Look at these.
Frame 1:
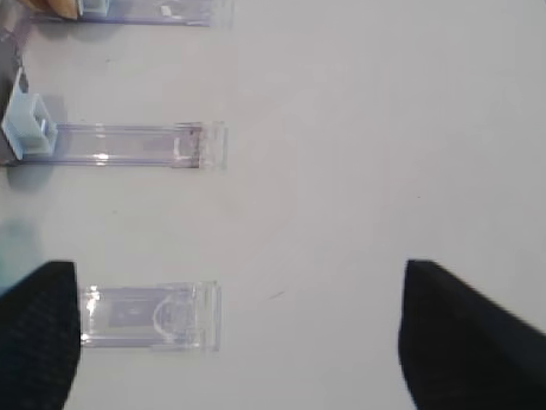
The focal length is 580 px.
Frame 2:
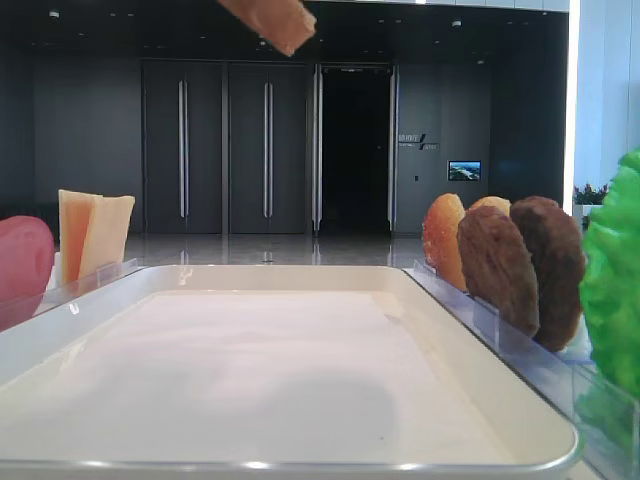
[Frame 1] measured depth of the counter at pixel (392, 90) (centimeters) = 42
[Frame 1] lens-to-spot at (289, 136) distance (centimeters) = 39
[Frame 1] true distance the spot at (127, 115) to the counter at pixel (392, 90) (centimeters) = 19
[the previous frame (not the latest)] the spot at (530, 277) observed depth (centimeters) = 35
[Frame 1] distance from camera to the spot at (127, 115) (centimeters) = 38
